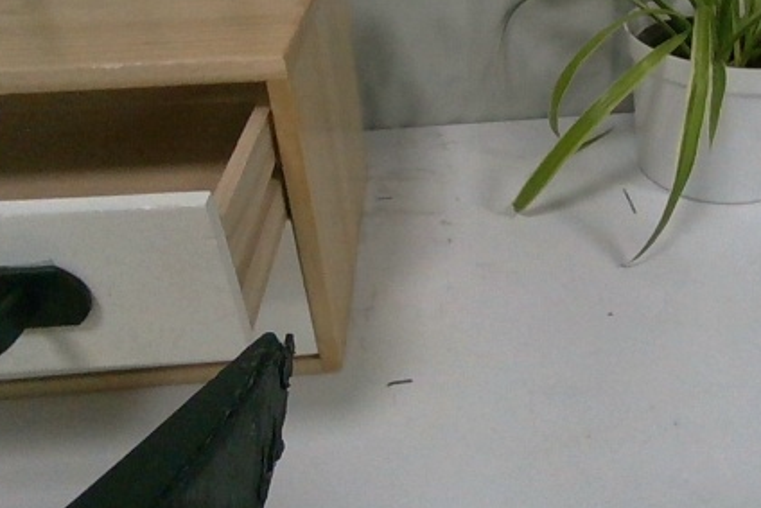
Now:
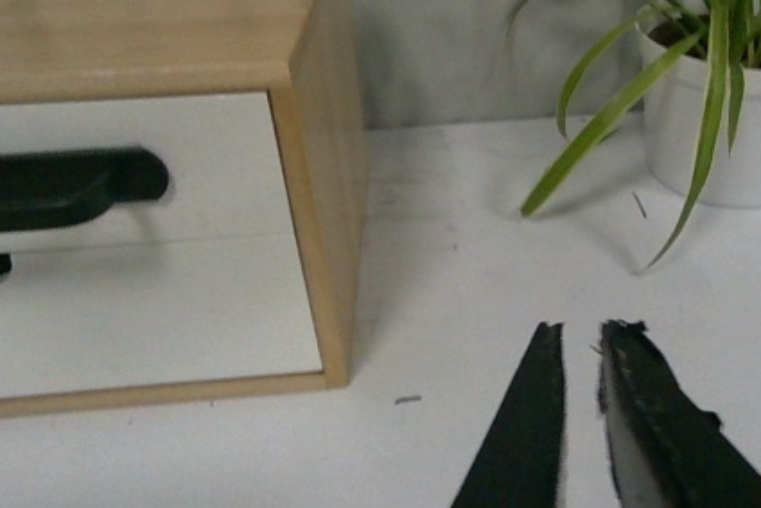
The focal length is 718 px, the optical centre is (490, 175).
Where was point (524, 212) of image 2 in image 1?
[517, 208]
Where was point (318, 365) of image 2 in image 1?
[313, 349]
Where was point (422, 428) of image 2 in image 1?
[413, 408]
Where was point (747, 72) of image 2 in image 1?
[730, 70]
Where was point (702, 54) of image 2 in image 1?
[687, 53]
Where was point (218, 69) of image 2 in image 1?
[218, 62]
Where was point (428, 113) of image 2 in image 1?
[425, 114]
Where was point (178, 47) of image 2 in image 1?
[181, 43]
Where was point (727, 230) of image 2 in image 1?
[713, 225]
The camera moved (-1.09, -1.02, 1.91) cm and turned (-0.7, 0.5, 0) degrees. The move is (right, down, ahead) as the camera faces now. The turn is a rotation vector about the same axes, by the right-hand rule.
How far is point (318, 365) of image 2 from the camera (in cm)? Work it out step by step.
In image 1: (313, 349)
Lens distortion: small
Corrected for the turn = (313, 349) rotated by (0.7, -0.5, 0) degrees = (307, 340)
Shift in y = 340 - 365 = -25 px
Pixels from centre = 340 - 175 = 165 px
Depth = (focal length * move down - pixels from centre * move ahead) / shift = (718 * (-1.02) - 165 * 1.91) / (-25) = (-732.36 - 315.15) / (-25) = -1047.51 / (-25) = 41.9 cm
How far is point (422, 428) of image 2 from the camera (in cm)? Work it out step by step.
In image 1: (413, 408)
Lens distortion: small
Corrected for the turn = (413, 408) rotated by (0.7, -0.5, 0) degrees = (407, 399)
Shift in y = 399 - 428 = -29 px
Pixels from centre = 399 - 175 = 224 px
Depth = (focal length * move down - pixels from centre * move ahead) / shift = (718 * (-1.02) - 224 * 1.91) / (-29) = (-732.36 - 427.84) / (-29) = -1160.2 / (-29) = 40.0 cm
